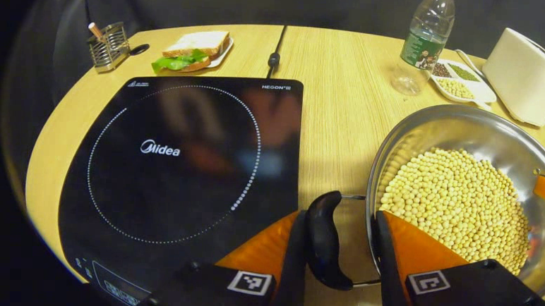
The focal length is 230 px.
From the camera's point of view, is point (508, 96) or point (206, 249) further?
point (508, 96)

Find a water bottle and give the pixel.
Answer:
(425, 35)

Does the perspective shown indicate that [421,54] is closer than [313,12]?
Yes

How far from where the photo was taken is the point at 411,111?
28.8cm

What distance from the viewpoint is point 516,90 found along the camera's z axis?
0.225m

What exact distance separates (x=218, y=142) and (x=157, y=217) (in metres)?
0.098

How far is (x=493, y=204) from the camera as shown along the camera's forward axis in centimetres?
15.7

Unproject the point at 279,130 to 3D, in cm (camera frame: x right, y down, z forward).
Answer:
(0.6, -2.4, 22.0)

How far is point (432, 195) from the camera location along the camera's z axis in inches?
7.01

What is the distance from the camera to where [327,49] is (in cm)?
41.4

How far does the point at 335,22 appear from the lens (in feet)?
1.591

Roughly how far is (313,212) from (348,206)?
88 millimetres

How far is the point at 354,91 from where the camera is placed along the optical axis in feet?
1.057

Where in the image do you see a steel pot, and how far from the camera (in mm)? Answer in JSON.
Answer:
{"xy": [486, 130], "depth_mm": 176}

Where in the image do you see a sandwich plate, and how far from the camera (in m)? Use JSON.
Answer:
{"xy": [196, 49], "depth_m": 0.341}

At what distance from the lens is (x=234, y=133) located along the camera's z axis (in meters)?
0.216

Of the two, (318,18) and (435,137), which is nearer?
(435,137)

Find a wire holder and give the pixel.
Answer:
(108, 47)

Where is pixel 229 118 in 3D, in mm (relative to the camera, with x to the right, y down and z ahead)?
(-45, -39, 229)

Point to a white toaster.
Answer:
[531,77]

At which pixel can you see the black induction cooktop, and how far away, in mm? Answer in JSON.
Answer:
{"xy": [167, 158], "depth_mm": 198}

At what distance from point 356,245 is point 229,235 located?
111 millimetres

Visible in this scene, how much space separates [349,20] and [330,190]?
1.687ft
